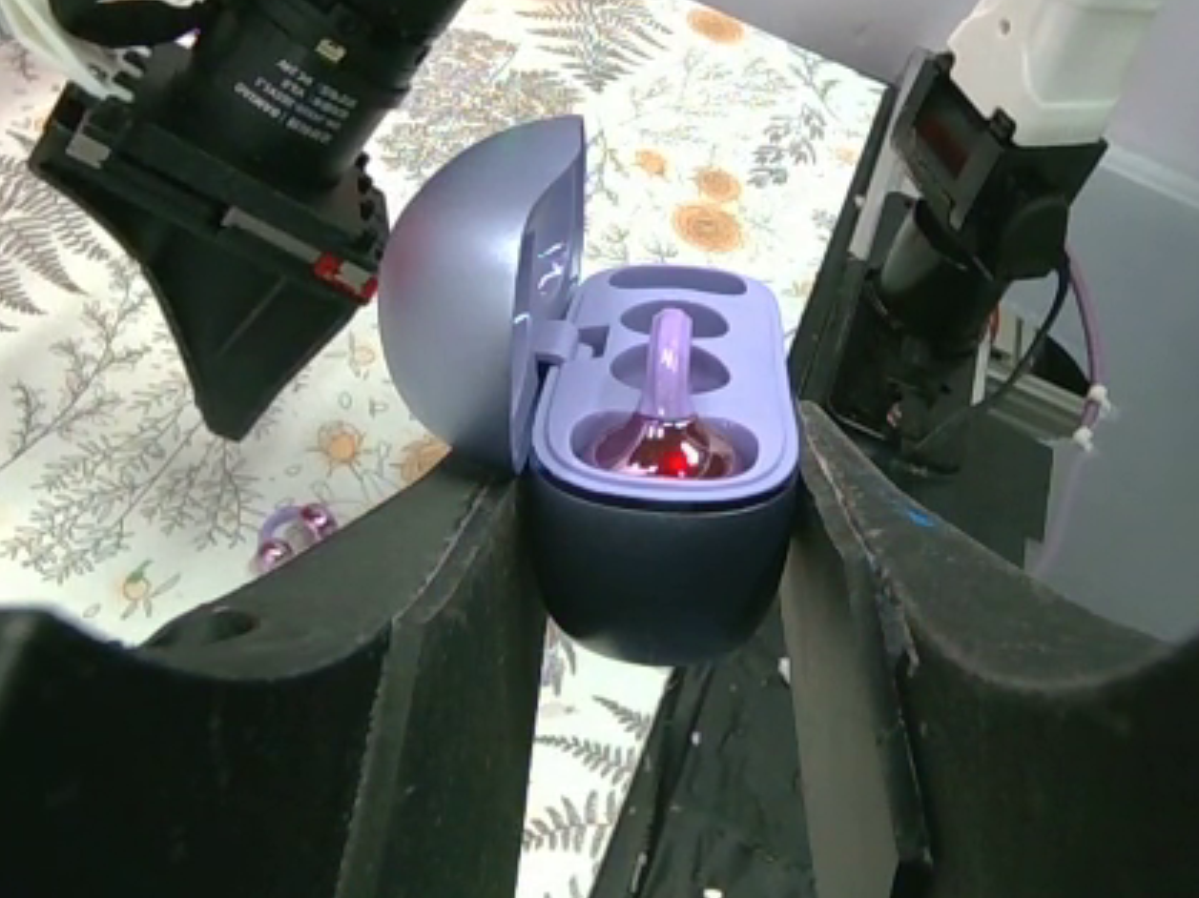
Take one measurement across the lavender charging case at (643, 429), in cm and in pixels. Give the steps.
Physical span ≈ 5.5 cm
Opposite edges: (458, 155), (766, 610)
Apparent span = √((766 - 458)² + (610 - 155)²) = 549 px
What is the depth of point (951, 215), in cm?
49.6
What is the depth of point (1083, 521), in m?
0.527
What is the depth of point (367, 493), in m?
0.426
